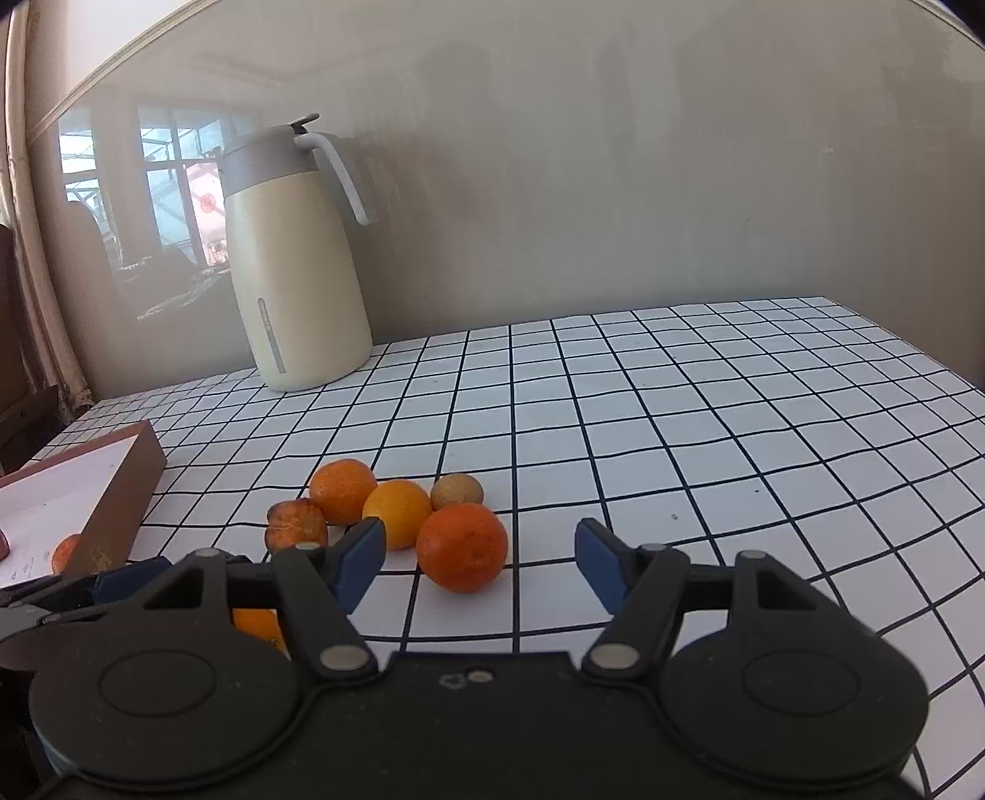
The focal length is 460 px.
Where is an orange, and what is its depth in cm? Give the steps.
Pixel: (463, 540)
Endpoints: (416, 548), (507, 548)
Apparent span = 507 - 416 = 91 px
Actual span ≈ 3.9 cm
Depth = focal length × actual span / apparent span = 460 × 3.9 / 91 = 19.7 cm
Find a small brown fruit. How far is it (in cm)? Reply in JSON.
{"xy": [292, 523], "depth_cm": 21.4}
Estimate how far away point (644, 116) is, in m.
0.42
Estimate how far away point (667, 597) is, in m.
0.07
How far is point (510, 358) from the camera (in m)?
0.43
